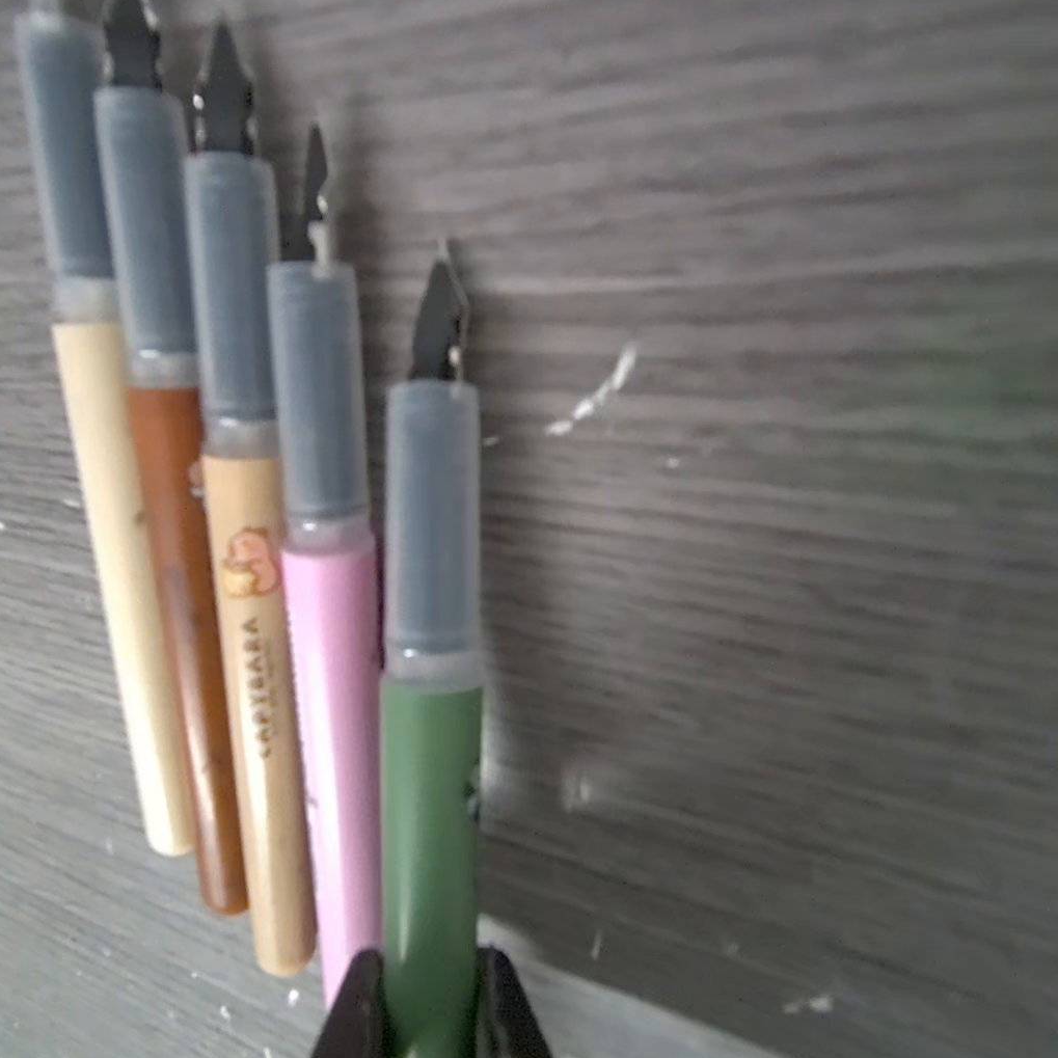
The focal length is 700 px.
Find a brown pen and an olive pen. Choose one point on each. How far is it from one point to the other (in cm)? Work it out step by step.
Brown pen: at (141, 130), depth ≈ 8.4 cm
Olive pen: at (432, 684), depth ≈ 7.7 cm
Offset in the image plane ≈ 7.1 cm
Depth offset = 8.4 - 7.7 = 0.7 cm
Total distance = √(offset in the image plane² + depth offset²) = √(7.1² + 0.7²) = 7.1 cm
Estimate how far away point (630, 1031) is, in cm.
9.9
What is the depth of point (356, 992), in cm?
8.3
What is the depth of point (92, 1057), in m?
0.17
